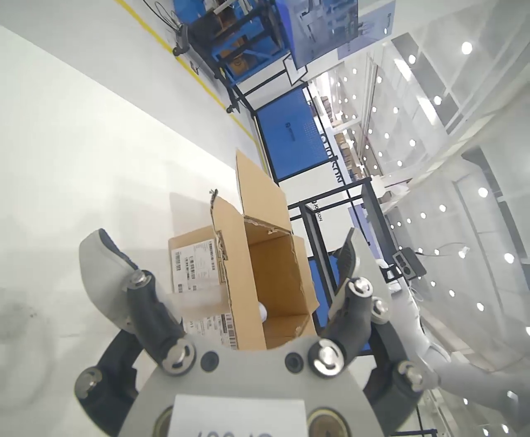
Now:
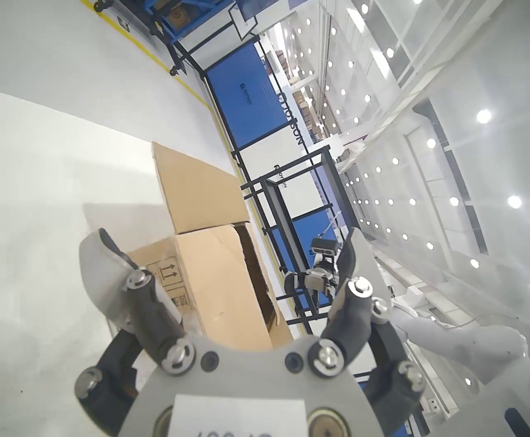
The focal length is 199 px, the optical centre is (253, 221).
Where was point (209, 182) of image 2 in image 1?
[261, 187]
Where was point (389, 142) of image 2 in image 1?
[436, 188]
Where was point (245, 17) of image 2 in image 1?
[297, 66]
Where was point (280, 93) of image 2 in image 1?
[323, 134]
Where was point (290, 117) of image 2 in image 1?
[331, 155]
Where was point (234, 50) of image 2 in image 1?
[284, 94]
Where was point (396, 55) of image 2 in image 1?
[443, 102]
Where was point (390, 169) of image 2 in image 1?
[436, 216]
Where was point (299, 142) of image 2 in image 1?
[339, 180]
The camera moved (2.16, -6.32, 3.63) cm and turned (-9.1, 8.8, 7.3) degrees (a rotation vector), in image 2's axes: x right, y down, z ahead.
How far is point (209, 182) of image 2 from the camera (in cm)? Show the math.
In image 1: (261, 187)
Lens distortion: small
With the camera's turn undone = (261, 187) rotated by (9.1, -8.8, -7.3) degrees = (223, 154)
Disparity in y = 154 - 182 = -28 px
Pixels from centre = 154 - 221 = -67 px
Depth = (focal length * move down - pixels from centre * move ahead) / disparity = (199 * (-6.32) - (-67) * 3.63) / (-28) = (-1257.68 - (-243.21)) / (-28) = -1014.47 / (-28) = 36.2 cm
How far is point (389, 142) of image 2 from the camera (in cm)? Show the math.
In image 1: (436, 188)
Lens distortion: too large to triangulate
Depth by eye: about 511.9 cm
